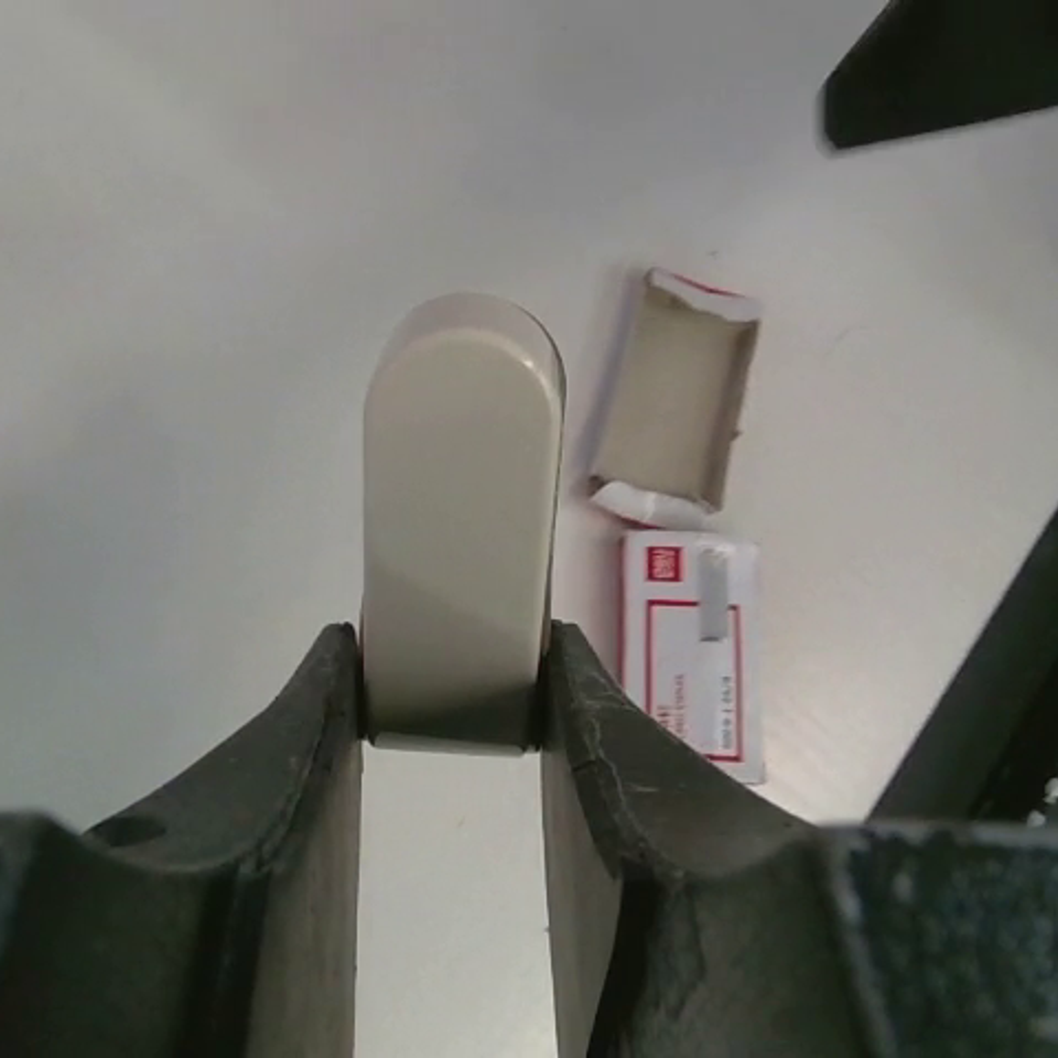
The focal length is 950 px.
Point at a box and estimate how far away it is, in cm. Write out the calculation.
Position in the image: (686, 622)
Edges: (622, 660), (752, 656)
Span in pixels = √((752 - 622)² + (660 - 656)²) = 130 px
Actual span ≈ 3.6 cm
Distance from the camera = focal length · actual span / span in pixels = 950 · 3.6 / 130 = 26.3 cm
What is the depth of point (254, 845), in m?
0.069
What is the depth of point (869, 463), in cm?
29.9
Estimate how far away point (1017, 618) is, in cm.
29.7
